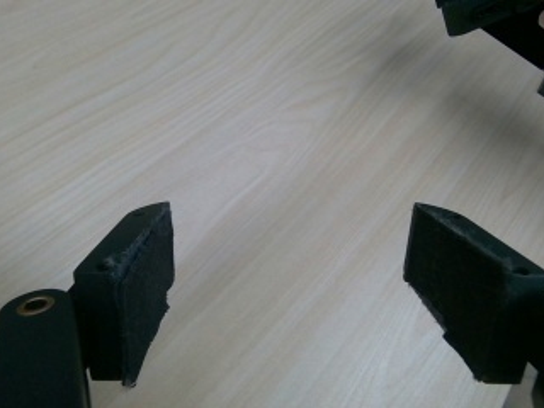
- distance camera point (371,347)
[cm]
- 24.7 centimetres
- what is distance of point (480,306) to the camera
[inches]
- 3.0 inches
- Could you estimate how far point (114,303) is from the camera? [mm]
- 67 millimetres
